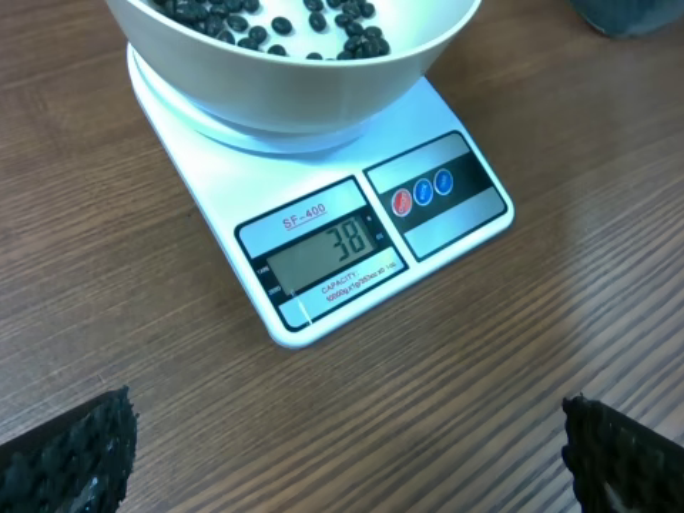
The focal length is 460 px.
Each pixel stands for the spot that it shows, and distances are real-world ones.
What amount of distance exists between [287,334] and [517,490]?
0.435 feet

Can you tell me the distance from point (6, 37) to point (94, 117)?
0.07 metres

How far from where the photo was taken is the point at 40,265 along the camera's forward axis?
214 millimetres

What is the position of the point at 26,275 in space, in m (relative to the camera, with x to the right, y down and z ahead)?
(-0.141, 0.009, 0.211)

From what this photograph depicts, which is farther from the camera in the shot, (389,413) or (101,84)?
(101,84)

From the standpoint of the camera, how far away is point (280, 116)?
18.4cm

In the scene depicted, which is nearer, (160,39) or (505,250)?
(160,39)

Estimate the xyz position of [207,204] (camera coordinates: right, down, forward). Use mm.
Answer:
(-62, -24, 216)

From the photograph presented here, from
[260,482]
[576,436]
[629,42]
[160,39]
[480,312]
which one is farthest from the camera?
[629,42]

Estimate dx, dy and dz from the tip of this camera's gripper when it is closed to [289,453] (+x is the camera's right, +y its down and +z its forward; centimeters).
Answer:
(-2.5, 5.3, 10.8)

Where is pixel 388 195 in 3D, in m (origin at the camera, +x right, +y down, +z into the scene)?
(0.024, -0.031, 0.238)

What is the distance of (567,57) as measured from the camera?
343 millimetres

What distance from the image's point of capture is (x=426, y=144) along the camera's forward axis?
254 mm

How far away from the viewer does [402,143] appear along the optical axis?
250 millimetres

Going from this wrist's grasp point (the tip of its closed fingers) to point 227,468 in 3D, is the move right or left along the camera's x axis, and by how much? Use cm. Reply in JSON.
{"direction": "left", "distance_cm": 5.1}

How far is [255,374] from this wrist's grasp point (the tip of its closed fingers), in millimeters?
127

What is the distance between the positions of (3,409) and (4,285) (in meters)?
0.05

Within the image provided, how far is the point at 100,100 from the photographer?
0.830 feet

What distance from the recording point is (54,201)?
227 mm

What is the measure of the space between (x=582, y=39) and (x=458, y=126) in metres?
0.18

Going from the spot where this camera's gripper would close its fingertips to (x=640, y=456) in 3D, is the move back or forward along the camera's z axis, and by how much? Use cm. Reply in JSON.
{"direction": "back", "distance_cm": 2.2}

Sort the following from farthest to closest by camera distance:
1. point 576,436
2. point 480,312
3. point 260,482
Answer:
point 480,312
point 260,482
point 576,436

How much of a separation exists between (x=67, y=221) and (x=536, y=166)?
0.884 ft

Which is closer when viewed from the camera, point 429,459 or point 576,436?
point 576,436

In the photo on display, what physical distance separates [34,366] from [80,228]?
65mm

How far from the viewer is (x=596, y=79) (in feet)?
1.12

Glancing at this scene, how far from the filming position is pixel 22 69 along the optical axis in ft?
0.82
